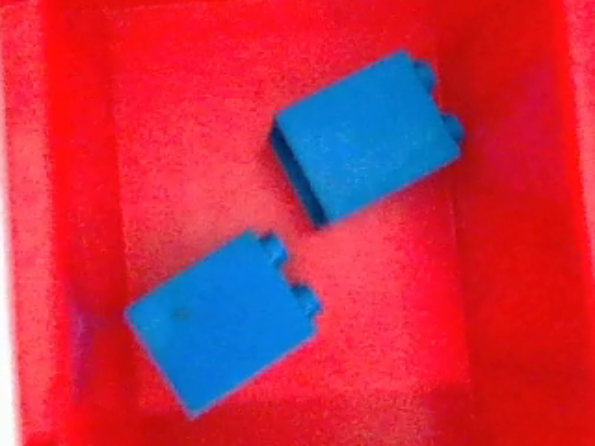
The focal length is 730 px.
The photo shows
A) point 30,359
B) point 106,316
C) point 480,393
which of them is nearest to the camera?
point 30,359

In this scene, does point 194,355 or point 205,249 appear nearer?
point 194,355

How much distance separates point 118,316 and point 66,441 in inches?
2.33

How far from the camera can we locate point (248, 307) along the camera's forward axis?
179mm

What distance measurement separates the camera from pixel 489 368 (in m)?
0.20

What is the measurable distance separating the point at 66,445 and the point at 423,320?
0.12 meters

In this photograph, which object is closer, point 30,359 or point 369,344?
point 30,359

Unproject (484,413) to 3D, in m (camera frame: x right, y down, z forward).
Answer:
(0.052, 0.053, 0.205)

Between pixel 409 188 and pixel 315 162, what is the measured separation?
0.04 m

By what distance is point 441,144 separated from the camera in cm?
18.8

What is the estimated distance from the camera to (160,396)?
0.21 meters

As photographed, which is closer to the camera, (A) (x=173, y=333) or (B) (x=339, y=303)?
(A) (x=173, y=333)

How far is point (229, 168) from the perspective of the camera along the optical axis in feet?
0.70

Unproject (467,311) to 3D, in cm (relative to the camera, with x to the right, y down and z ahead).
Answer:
(4.9, 2.6, 21.2)

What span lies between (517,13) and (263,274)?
0.274 ft

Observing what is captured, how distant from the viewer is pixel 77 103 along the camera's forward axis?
161 mm

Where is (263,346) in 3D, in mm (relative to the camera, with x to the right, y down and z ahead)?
(-9, 30, 179)

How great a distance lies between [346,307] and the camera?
0.698ft

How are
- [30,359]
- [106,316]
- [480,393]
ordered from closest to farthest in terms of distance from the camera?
[30,359], [106,316], [480,393]

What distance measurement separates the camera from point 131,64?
8.35 inches

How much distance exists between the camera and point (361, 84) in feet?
0.61

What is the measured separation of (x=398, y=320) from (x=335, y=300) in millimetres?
19

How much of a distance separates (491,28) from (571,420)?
93mm
